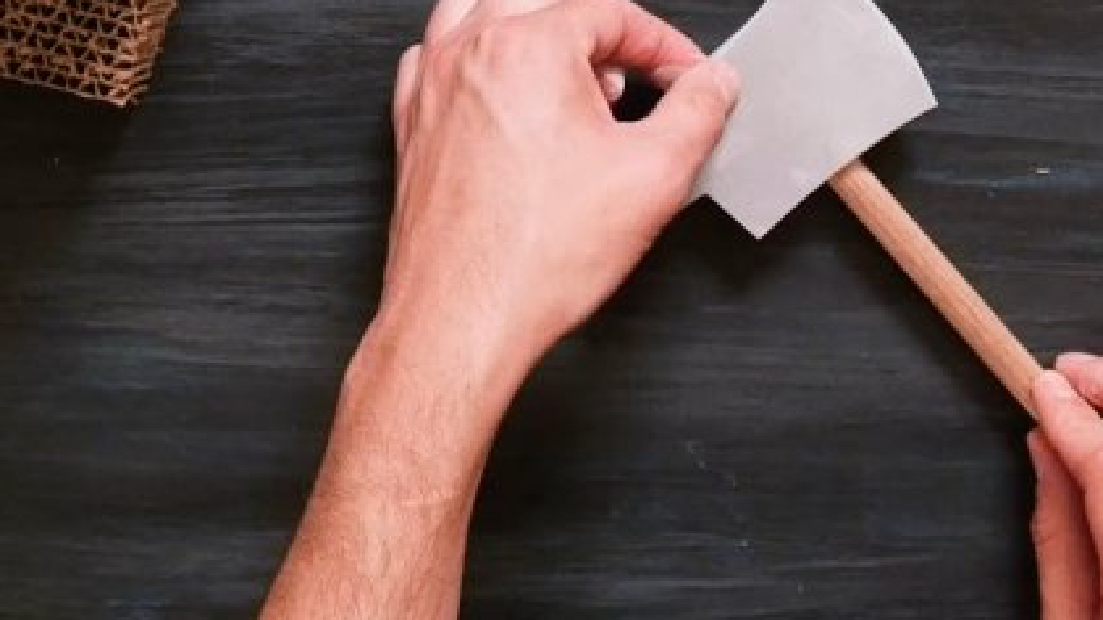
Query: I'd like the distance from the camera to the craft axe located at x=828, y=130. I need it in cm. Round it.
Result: 73 cm
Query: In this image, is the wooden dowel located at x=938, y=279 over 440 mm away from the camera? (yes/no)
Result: Yes
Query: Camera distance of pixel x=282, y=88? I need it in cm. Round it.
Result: 76 cm
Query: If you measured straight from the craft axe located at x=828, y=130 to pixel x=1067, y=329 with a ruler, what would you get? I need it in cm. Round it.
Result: 10 cm
